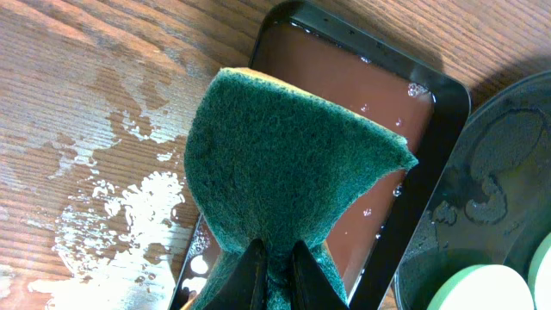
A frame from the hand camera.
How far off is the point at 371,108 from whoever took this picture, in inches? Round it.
10 inches
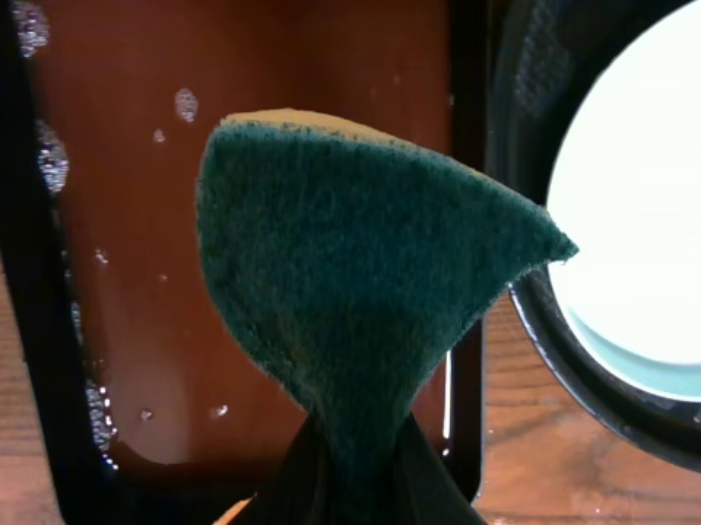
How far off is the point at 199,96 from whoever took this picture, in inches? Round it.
8 inches
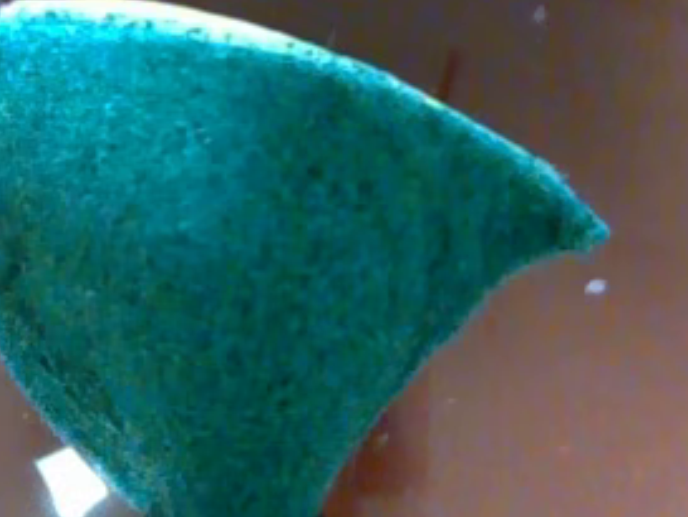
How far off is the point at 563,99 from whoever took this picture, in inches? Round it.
5 inches
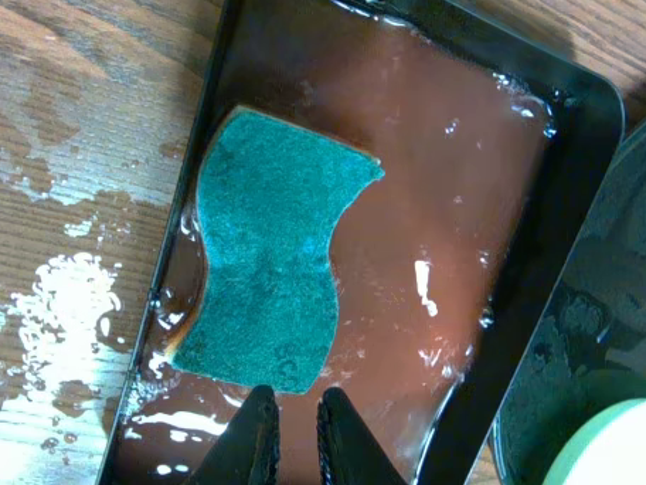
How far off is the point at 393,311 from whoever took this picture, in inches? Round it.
10 inches
